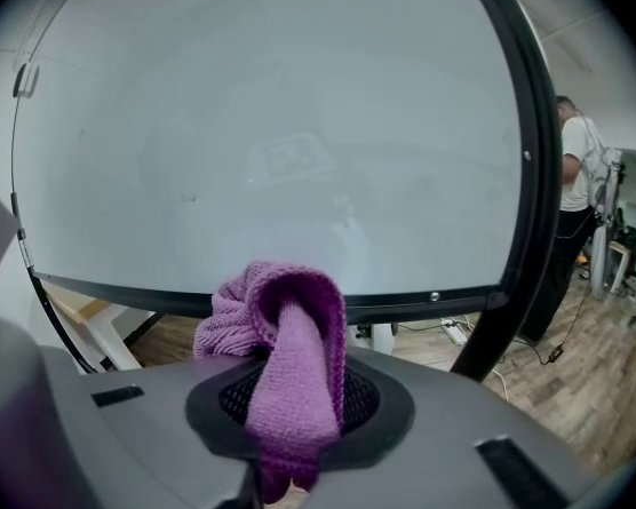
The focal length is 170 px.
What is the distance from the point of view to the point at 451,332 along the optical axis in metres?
0.899

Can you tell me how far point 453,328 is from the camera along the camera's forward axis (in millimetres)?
920

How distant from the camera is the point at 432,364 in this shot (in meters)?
0.743

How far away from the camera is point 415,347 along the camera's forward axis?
0.872 m

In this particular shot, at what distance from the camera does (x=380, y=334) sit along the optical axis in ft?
2.335

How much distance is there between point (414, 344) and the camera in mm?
891
